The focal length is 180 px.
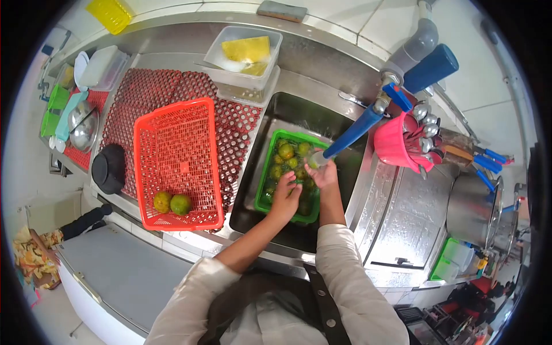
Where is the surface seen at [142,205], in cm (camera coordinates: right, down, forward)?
(-34.0, 4.8, 36.7)

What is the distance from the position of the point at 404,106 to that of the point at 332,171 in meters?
0.350

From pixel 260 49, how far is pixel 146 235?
75.77 inches

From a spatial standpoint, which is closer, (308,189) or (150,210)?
(150,210)

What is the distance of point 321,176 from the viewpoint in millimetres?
508

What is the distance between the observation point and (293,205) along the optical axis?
1.210ft

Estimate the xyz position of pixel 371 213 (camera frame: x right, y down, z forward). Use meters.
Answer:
(0.294, 0.081, 0.465)

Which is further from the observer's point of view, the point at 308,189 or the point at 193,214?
the point at 308,189

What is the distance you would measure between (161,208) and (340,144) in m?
0.440

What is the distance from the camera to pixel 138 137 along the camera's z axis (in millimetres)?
354

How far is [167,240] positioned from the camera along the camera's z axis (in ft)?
4.765

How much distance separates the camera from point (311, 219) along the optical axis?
0.666 metres

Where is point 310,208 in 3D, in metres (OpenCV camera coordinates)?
(0.143, 0.082, 0.667)

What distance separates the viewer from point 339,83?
1.348 ft

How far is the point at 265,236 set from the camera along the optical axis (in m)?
0.343

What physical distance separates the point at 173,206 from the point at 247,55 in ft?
1.309

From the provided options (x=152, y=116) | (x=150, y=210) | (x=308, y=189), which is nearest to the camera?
(x=152, y=116)

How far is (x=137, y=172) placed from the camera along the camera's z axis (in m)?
0.355

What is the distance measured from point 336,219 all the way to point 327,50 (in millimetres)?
410

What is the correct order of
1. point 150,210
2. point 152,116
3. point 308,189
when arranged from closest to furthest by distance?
point 152,116
point 150,210
point 308,189

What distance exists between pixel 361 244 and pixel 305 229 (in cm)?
28.4

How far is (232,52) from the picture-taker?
0.990 feet
